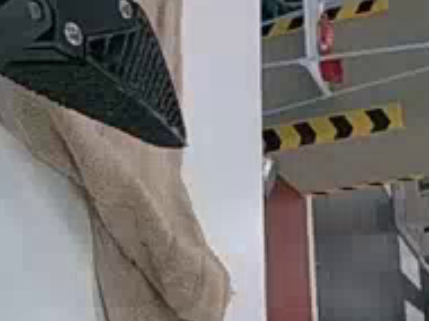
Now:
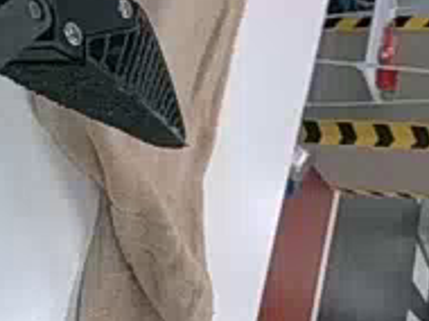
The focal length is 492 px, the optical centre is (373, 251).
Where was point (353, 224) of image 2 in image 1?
[331, 227]
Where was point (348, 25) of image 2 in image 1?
[282, 29]
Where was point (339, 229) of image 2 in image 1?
[319, 233]
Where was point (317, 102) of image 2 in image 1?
[269, 110]
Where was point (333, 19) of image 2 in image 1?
[266, 26]
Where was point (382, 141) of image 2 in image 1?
[341, 132]
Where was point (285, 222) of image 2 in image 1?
[265, 235]
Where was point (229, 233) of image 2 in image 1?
[219, 198]
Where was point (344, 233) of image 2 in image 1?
[325, 237]
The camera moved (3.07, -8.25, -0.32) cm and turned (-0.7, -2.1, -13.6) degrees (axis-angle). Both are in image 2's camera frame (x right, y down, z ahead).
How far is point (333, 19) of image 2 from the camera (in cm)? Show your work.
In image 1: (266, 26)
Lens distortion: small
With the camera's turn undone = (266, 26) rotated by (0.7, 2.1, 13.6) degrees = (340, 3)
Disparity in y = 3 − 19 = -16 px
Pixels from centre = 3 − 251 = -248 px
Depth = (focal length × move down − pixels from centre × move ahead) ÷ disparity = (492 × (-8.25) − (-248) × (-0.32)) ÷ (-16) = (-4059 − 79.36) ÷ (-16) = -4138.36 ÷ (-16) = 258.6 cm
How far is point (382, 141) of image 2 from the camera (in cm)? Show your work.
In image 1: (341, 132)
Lens distortion: small
With the camera's turn undone = (341, 132) rotated by (0.7, 2.1, 13.6) degrees = (388, 124)
Disparity in y = 124 − 141 = -17 px
Pixels from centre = 124 − 251 = -127 px
Depth = (focal length × move down − pixels from centre × move ahead) ÷ disparity = (492 × (-8.25) − (-127) × (-0.32)) ÷ (-17) = (-4059 − 40.64) ÷ (-17) = -4099.64 ÷ (-17) = 241.2 cm
